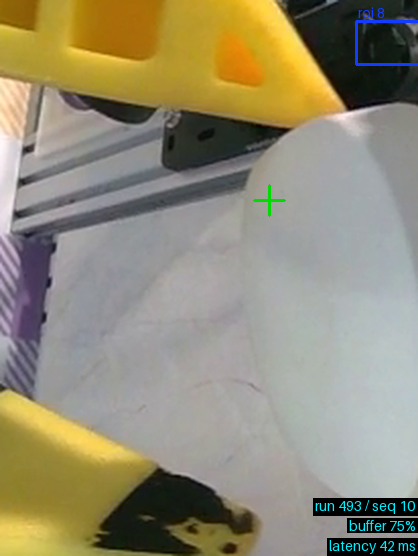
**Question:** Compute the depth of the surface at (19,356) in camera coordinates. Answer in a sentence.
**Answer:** I'd say 27.1 inches.

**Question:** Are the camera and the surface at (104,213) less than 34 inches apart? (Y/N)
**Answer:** Y

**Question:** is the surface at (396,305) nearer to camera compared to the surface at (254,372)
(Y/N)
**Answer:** Y

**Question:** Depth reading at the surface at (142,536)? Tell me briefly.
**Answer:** Close to 4.1 inches.

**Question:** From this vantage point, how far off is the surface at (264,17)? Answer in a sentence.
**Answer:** I'd estimate 3.5 inches.

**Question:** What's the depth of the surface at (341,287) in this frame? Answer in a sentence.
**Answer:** The surface at (341,287) sits about 2.8 inches away.

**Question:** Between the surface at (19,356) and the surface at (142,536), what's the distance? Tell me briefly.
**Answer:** About 23.8 inches apart.

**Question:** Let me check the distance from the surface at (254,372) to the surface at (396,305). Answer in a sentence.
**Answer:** They're about 14.9 inches apart.

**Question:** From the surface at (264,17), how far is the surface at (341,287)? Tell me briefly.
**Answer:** ~1.4 inches

